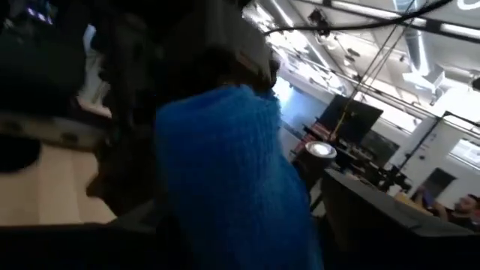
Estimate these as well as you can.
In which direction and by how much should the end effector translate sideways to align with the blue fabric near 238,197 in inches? 0.4 inches to the left
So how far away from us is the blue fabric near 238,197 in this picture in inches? 2.6 inches
